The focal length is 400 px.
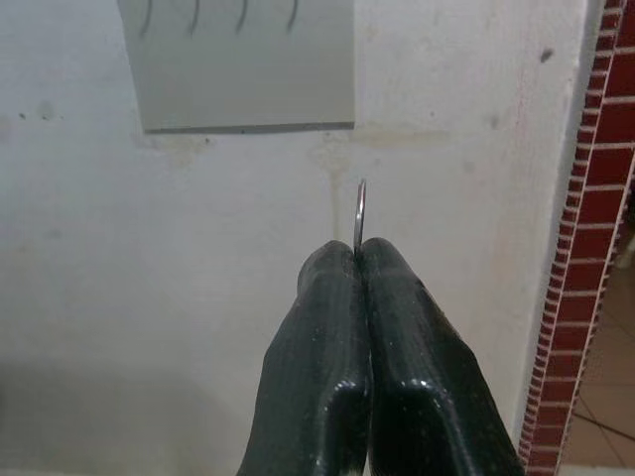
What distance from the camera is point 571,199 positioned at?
20.27 inches

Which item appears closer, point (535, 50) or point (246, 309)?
point (535, 50)

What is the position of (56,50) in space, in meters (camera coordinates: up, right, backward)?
(0.239, -0.339, -0.521)

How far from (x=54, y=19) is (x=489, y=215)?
621 millimetres

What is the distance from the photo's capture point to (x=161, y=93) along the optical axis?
0.528 meters

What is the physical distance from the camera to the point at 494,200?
544 mm

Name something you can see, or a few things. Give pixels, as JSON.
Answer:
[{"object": "thin key ring", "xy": [361, 214]}]

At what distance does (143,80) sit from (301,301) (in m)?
0.549

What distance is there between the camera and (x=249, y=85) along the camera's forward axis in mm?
512

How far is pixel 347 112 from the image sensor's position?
0.516 m

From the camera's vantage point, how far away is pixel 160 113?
21.23 inches

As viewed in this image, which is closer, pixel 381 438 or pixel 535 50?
pixel 381 438

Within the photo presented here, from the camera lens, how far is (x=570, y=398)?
627 mm

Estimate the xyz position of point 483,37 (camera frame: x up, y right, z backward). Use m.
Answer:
(0.232, 0.196, -0.472)

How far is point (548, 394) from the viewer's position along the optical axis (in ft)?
2.066

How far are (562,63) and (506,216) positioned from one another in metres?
0.196

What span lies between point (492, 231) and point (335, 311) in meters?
0.552
